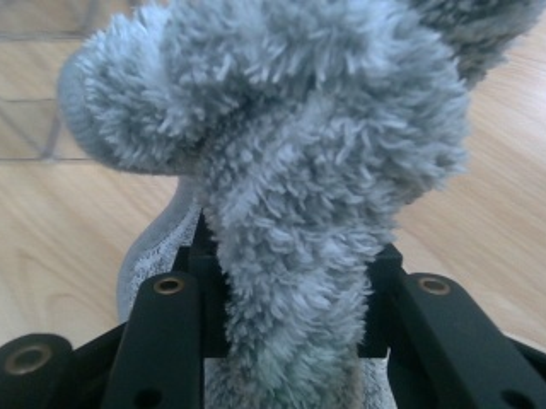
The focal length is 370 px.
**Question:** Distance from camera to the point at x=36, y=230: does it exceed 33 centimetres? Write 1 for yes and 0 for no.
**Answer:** 0

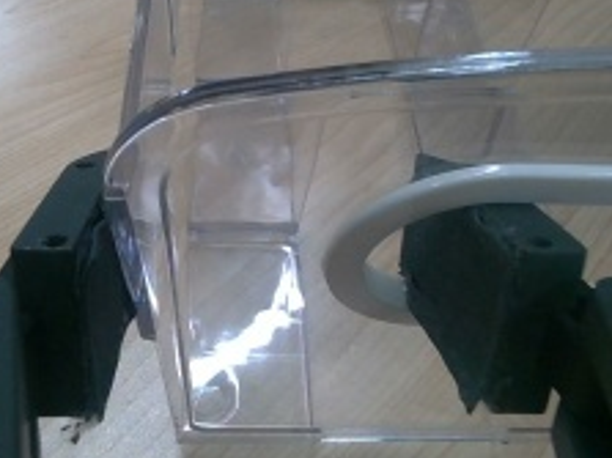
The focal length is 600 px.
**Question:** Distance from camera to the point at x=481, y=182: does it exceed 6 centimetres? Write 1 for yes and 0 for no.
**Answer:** 1

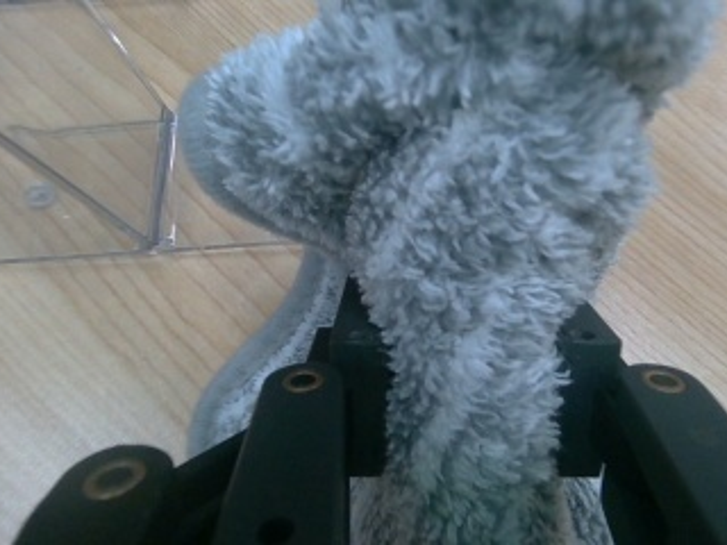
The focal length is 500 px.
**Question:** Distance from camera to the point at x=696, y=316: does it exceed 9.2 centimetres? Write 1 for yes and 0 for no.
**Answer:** 1

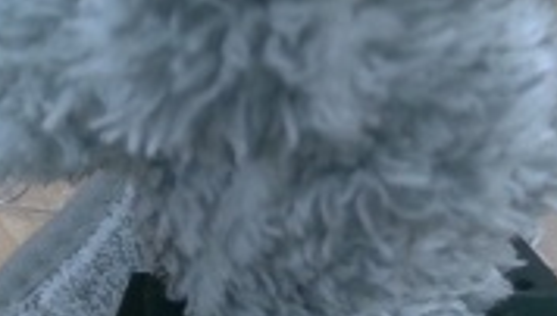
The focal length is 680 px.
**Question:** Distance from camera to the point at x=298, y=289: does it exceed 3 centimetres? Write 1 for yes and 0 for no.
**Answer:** 1

